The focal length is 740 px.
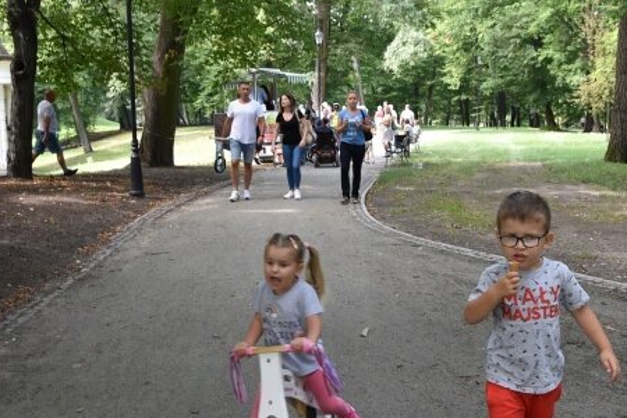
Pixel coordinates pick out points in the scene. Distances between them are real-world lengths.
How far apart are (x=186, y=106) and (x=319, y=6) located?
112 ft

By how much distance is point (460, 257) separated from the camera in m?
8.94

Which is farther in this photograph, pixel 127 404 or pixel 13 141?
pixel 13 141

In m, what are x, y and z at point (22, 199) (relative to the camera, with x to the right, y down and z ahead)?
(-4.86, -0.15, 13.19)

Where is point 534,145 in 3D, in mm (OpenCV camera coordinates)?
(9143, -2635, 30027)

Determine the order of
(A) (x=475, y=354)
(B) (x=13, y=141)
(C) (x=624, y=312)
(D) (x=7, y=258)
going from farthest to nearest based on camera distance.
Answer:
(B) (x=13, y=141) > (D) (x=7, y=258) > (C) (x=624, y=312) > (A) (x=475, y=354)

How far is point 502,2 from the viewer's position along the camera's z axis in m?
43.3

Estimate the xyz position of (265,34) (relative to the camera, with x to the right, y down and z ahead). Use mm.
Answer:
(-1194, -4455, 19245)

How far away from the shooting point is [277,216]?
12308 millimetres

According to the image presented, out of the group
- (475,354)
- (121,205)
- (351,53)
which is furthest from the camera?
(351,53)

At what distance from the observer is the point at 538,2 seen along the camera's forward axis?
1649 inches

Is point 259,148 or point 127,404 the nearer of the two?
point 127,404

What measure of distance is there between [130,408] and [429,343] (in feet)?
7.38

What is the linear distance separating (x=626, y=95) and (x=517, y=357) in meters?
19.3

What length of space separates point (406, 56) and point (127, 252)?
119ft

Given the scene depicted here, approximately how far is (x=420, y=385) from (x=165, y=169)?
16.7 meters

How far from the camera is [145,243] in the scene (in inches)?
407

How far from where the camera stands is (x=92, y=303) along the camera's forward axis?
725cm

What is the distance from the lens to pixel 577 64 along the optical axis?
4414 centimetres

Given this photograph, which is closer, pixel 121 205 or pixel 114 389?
pixel 114 389

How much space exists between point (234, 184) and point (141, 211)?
1881 millimetres

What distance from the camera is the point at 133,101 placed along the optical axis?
49.2ft

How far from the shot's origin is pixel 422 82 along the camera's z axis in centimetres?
7424
